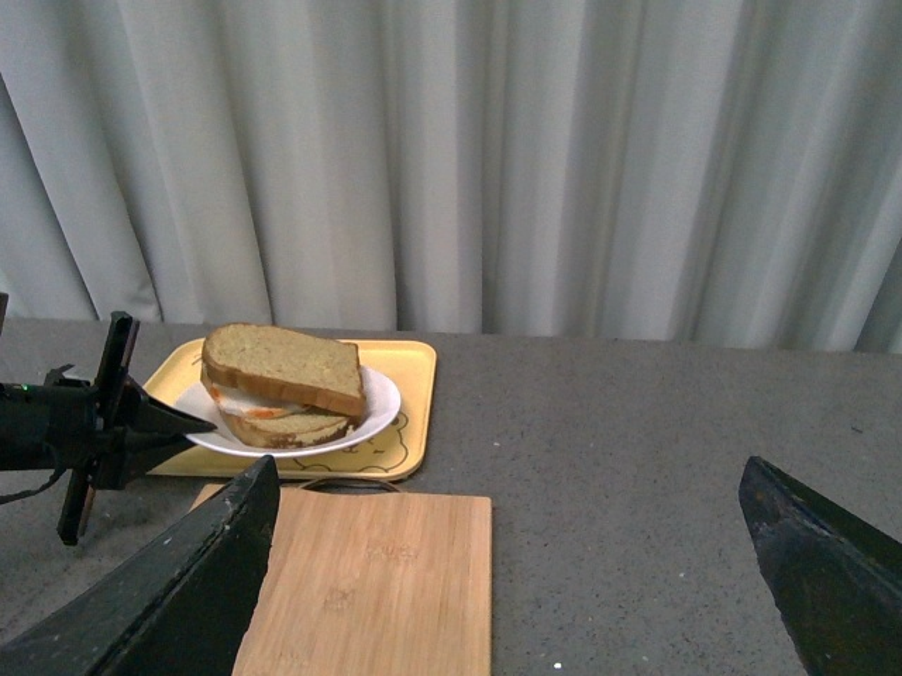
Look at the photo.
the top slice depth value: 19.8 inches.
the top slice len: 5.6 inches.
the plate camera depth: 21.1 inches.
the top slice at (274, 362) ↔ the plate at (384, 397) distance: 4.2 inches.
